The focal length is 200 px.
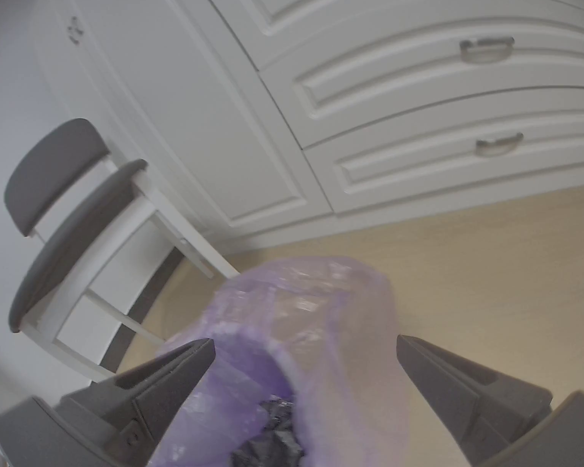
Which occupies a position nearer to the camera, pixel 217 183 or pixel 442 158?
pixel 442 158

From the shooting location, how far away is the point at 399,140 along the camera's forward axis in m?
0.328

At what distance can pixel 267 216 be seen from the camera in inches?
22.60

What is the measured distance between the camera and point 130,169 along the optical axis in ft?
0.852

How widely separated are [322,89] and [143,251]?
1109 mm

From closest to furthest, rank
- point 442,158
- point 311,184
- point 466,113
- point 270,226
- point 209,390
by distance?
point 209,390 → point 466,113 → point 442,158 → point 311,184 → point 270,226

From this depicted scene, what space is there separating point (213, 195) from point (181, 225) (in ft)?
0.851

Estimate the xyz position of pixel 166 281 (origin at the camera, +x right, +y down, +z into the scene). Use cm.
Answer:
(-70.8, 26.1, 99.0)

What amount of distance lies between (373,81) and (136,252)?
119.5cm

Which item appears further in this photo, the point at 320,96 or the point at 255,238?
the point at 255,238

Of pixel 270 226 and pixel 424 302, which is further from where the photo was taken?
pixel 270 226

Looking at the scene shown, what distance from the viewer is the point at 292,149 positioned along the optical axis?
411 mm

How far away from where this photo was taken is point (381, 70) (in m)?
0.256

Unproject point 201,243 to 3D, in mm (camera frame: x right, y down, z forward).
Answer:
(-177, 19, 367)

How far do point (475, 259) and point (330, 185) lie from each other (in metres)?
0.347

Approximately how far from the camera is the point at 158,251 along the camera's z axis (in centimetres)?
99.6

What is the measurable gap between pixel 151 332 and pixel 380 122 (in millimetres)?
923

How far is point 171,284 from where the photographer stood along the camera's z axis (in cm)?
93.0

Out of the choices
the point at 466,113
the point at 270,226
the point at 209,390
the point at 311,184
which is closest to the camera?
the point at 209,390

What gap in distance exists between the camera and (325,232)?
1.865 feet

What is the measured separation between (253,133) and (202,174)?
21.7 centimetres

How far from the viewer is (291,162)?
1.427 feet

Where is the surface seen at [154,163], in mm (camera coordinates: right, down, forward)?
(-441, -227, 546)
